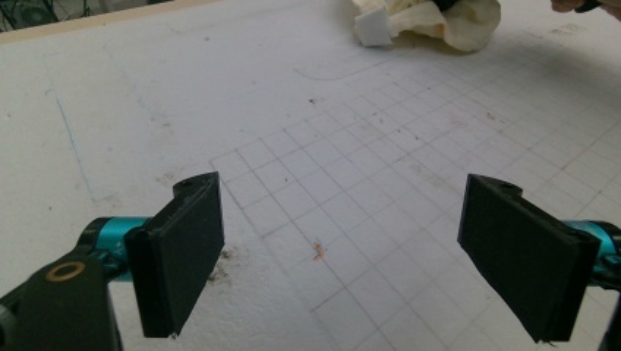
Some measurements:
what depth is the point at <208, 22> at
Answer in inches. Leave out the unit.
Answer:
14.3
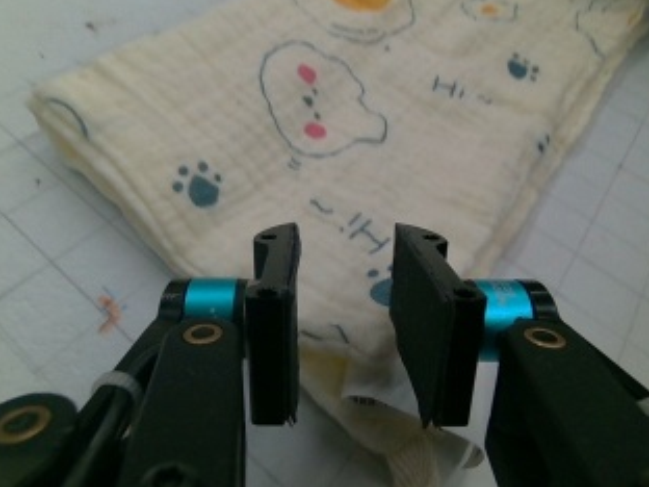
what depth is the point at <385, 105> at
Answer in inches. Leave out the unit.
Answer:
7.2
